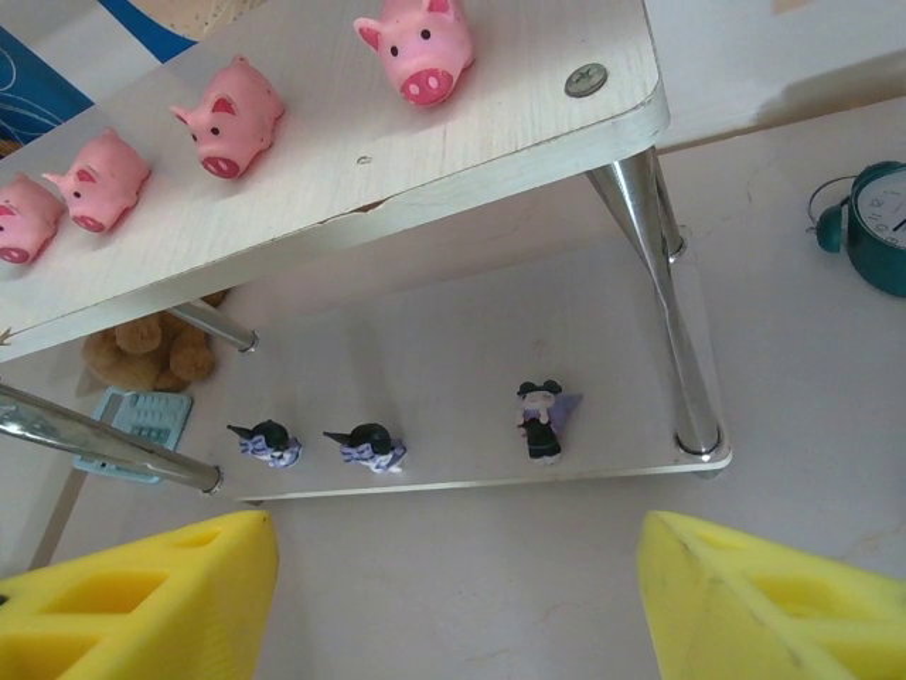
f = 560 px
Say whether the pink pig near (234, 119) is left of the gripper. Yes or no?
Yes
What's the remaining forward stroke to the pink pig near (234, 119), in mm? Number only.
160
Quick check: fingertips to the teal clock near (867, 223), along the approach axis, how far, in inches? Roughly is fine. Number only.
13
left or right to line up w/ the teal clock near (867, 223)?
right
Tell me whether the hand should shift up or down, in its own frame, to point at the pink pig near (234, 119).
up
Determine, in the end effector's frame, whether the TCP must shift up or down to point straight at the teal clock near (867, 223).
down
